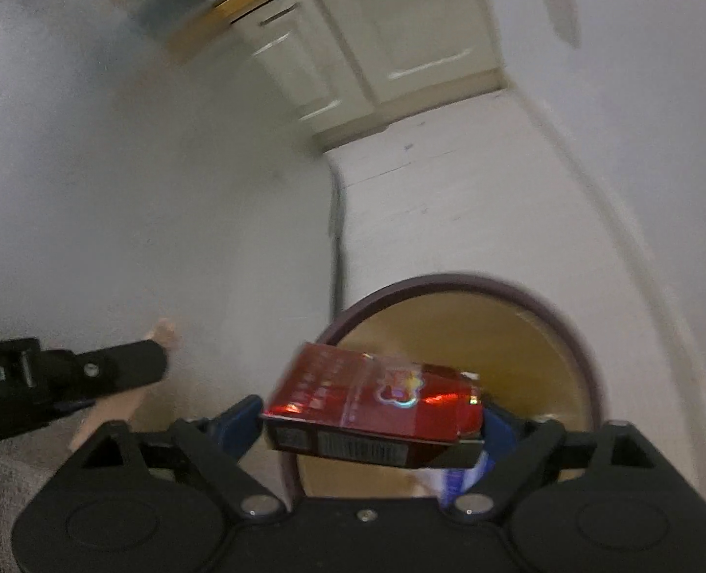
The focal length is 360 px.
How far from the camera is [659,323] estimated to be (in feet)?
1.308

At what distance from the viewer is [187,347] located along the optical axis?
1.013 feet

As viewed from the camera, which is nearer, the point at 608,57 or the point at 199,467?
the point at 199,467

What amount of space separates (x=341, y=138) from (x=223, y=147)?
1.855 feet

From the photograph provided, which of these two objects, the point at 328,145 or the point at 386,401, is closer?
the point at 386,401

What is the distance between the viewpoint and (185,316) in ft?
1.041

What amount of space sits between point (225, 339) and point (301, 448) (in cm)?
27.9

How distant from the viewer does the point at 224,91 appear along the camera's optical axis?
484 mm

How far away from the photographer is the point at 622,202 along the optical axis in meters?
0.453

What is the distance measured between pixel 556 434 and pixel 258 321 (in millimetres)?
385

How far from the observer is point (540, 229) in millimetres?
579

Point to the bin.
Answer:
[582,362]

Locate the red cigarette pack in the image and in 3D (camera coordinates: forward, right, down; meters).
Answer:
(374,401), at (0.111, 0.007, 0.036)

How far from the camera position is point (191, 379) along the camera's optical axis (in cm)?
30.2

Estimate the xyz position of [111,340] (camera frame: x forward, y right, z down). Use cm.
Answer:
(23.4, -18.5, 3.8)

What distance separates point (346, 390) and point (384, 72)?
0.890 meters

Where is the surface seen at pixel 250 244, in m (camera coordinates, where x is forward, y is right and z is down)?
(0.455, -0.131, -0.055)

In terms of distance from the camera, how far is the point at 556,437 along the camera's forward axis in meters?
0.074

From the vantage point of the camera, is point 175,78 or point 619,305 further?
point 619,305
